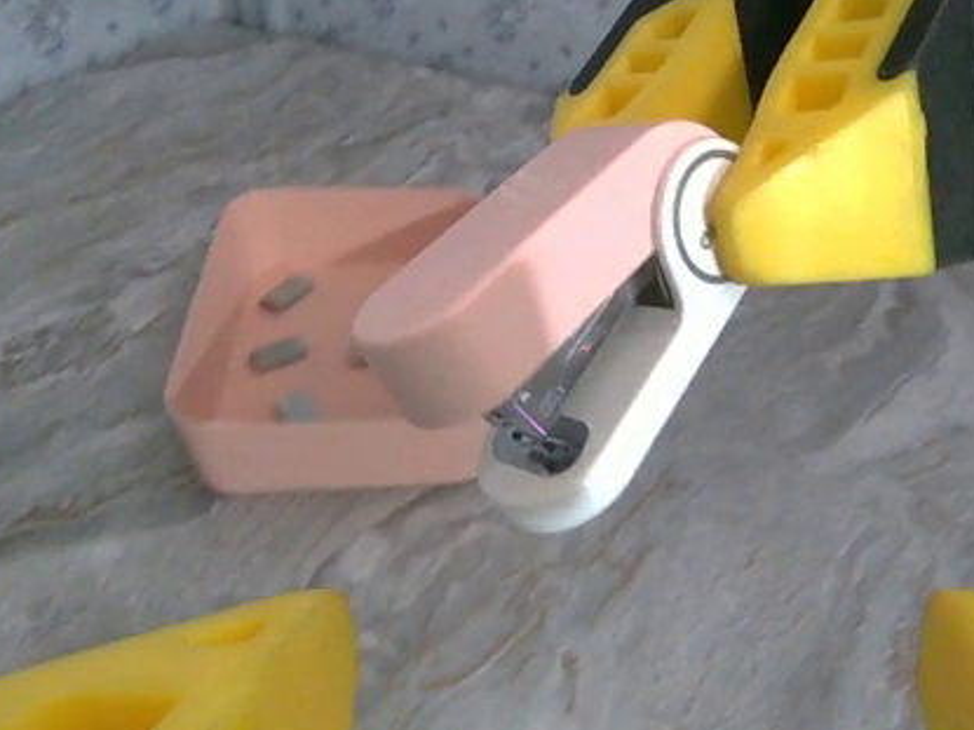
Which gripper-frame move puts the fingers right at the stapler? Use a full sentence.
Shift 13 mm to the left, 20 mm up and 42 mm forward.
Does the TCP fall short of the salmon-pink tray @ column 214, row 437 after 100 mm along its heading? (Y/N)
Y
Relative to the hand, does the salmon-pink tray fall on the left or right? Tell me briefly.
Left for the salmon-pink tray.
